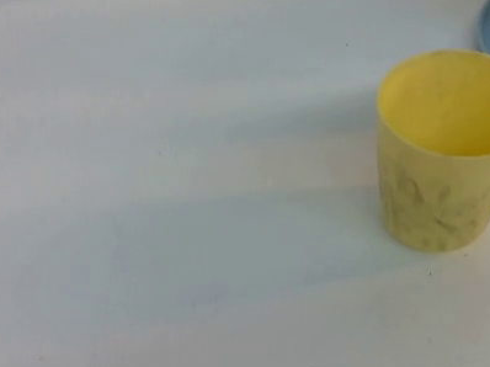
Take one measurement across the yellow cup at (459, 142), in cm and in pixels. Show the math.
Actual size ≈ 10.2 cm
Opposite edges: (458, 50), (462, 245)
Size in pixels = √((462 − 458)² + (245 − 50)²) = 195 px
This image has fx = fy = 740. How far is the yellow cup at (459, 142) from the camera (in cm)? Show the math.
Distance from the camera = focal length × actual size ÷ size in pixels = 740 × 10.2 ÷ 195 = 38.7 cm
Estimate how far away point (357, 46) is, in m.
0.53
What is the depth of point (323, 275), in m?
0.40
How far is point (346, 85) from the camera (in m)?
0.50
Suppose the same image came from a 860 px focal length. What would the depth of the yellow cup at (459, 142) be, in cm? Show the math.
Distance from the camera = focal length × actual size ÷ size in pixels = 860 × 10.2 ÷ 195 = 45.0 cm
